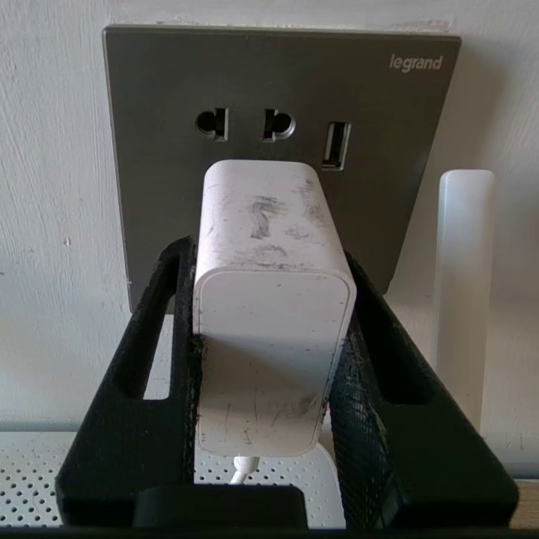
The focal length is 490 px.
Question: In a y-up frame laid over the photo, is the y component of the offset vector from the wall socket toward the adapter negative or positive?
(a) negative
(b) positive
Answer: a

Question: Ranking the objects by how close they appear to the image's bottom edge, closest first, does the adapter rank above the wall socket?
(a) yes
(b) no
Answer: a

